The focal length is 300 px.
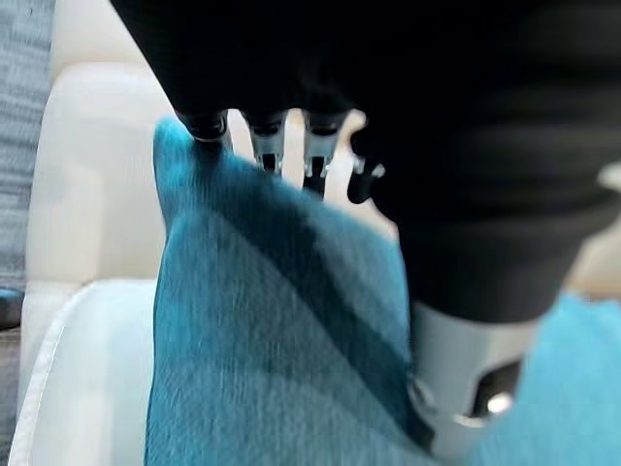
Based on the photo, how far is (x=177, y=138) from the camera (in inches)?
5.60

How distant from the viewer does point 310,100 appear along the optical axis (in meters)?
0.074

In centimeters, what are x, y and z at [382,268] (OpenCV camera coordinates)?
(2.6, 0.7, 11.8)

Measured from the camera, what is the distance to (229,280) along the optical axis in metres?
0.116

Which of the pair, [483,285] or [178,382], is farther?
[178,382]

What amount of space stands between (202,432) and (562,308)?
0.191m

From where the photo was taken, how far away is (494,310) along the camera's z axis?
0.209ft

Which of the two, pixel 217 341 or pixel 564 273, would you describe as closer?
pixel 564 273

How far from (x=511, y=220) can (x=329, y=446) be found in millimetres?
77

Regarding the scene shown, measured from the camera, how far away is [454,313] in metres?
0.067

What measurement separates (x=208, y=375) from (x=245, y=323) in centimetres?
2.0

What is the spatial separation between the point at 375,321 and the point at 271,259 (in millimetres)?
47

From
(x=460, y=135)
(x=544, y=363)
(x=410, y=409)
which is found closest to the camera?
(x=460, y=135)

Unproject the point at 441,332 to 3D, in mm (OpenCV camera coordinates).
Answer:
(29, 19, 72)

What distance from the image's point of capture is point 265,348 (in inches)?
3.91

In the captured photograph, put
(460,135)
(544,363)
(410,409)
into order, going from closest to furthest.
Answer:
(460,135)
(410,409)
(544,363)

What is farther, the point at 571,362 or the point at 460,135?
the point at 571,362

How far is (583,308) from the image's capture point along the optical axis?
0.177 meters

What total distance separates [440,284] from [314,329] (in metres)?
0.051

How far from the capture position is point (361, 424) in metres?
0.091

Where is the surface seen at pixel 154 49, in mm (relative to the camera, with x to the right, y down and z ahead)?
(-38, -47, 71)

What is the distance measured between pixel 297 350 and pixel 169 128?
121 mm

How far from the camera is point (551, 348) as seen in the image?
5.68 inches
